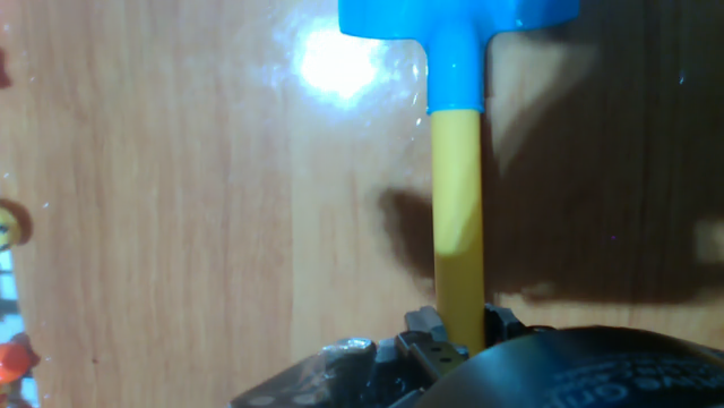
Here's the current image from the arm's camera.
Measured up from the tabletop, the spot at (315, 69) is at 0.0 centimeters.
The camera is 25.2 centimeters above the tabletop.
